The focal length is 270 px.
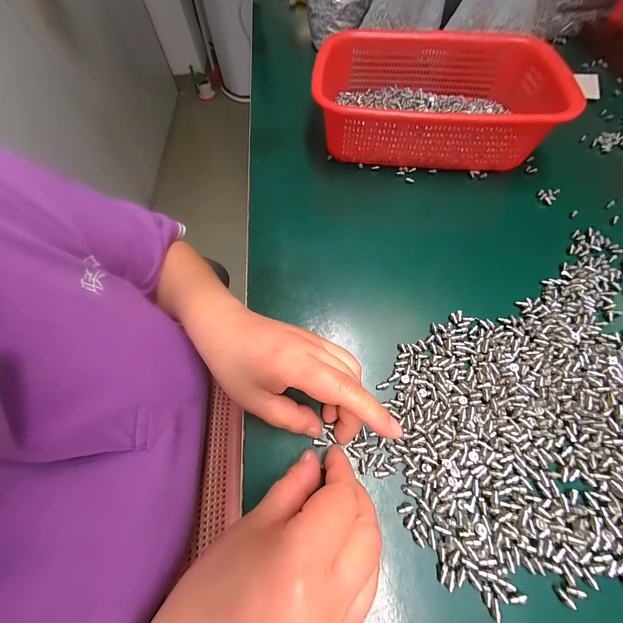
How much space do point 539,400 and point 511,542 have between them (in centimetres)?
9.7

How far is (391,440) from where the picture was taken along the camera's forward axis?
0.644 ft

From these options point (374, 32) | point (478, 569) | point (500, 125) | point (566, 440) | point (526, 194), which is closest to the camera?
point (478, 569)

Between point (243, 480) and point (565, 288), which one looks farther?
point (565, 288)

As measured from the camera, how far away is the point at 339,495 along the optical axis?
0.467ft

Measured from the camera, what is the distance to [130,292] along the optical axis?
0.23 metres

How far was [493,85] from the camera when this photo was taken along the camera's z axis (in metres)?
0.39

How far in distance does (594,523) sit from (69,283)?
371mm

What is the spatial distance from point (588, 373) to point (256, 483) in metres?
0.26

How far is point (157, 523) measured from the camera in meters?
0.19

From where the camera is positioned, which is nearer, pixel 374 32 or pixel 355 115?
pixel 355 115

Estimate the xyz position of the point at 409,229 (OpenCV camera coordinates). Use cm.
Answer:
(14.3, -12.0, 38.9)

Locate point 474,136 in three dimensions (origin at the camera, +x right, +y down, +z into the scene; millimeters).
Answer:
(177, -190, 290)

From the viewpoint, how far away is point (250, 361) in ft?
0.56

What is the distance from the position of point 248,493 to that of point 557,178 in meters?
0.47

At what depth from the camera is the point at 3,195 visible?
0.16 meters

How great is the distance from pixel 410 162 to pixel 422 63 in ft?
0.57

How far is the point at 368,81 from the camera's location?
0.42 meters

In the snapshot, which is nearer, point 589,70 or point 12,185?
point 12,185

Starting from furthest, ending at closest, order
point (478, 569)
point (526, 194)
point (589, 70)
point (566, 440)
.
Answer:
point (589, 70) → point (526, 194) → point (566, 440) → point (478, 569)

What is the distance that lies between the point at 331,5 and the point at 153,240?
0.57 meters

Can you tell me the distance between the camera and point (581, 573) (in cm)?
15.9

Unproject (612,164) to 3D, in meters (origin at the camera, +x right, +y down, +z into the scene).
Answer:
(0.383, -0.187, 0.339)
